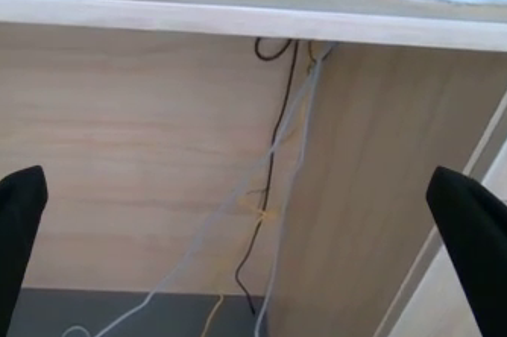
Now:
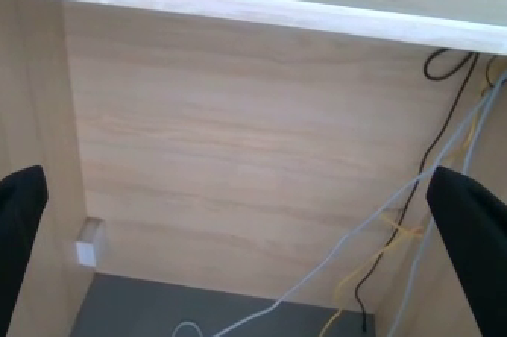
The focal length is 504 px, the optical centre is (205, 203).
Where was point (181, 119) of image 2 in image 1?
[25, 120]
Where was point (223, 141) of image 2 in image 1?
[74, 140]
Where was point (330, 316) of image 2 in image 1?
[214, 303]
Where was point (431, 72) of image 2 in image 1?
[263, 51]
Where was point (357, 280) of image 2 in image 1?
[235, 264]
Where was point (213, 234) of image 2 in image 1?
[89, 234]
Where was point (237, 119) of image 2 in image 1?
[82, 115]
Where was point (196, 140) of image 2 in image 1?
[47, 140]
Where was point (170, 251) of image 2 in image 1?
[51, 255]
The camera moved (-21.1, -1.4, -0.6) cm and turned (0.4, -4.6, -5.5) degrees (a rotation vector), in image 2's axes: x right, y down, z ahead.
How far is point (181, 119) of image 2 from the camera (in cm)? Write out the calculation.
Match in image 1: (25, 120)
Lens distortion: small
With the camera's turn undone = (25, 120) rotated by (-0.4, 4.6, 5.5) degrees = (78, 111)
Parallax in x = 78 - 181 = -103 px
Pixels from centre = 78 - 205 = -127 px
Depth = (focal length * move right - pixels from centre * move ahead) / parallax = (504 * (-21.1) - (-127) * (-0.6)) / (-103) = (-10634.4 - 76.2) / (-103) = -10710.6 / (-103) = 104.0 cm
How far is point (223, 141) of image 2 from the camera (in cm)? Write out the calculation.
Match in image 1: (74, 140)
Lens distortion: small
With the camera's turn undone = (74, 140) rotated by (-0.4, 4.6, 5.5) degrees = (123, 134)
Parallax in x = 123 - 223 = -100 px
Pixels from centre = 123 - 205 = -82 px
Depth = (focal length * move right - pixels from centre * move ahead) / parallax = (504 * (-21.1) - (-82) * (-0.6)) / (-100) = (-10634.4 - 49.2) / (-100) = -10683.6 / (-100) = 106.8 cm
